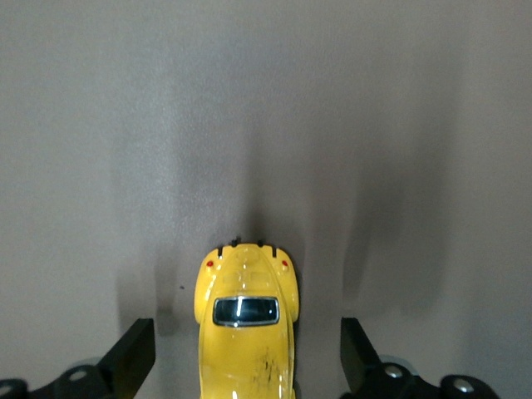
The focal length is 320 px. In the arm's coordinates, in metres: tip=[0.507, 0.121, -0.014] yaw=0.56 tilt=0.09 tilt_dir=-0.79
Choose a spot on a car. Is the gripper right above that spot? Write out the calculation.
Car: pixel (245, 321)
Where the gripper would land: (248, 324)
Offset right in the image ≈ 0.002 m
Offset up in the image ≈ 0.025 m
Image right, in the arm's axes = (cos(yaw), sin(yaw)) = (cos(0.56), sin(0.56)) = (0.847, 0.531)
Image up, in the arm's axes = (-sin(yaw), cos(yaw)) = (-0.531, 0.847)
Move = offset right × image right + offset up × image up = 0.002 × (0.847, 0.531) + 0.025 × (-0.531, 0.847) = (-0.012, 0.022) m
New position = tip + move = (0.507, 0.121) + (-0.012, 0.022) = (0.495, 0.143) m
Distance to move = √((-0.012)² + 0.022²) = 0.025 m
Lined up (within 0.02 m)? 0.025 ≥ 0.02, so no
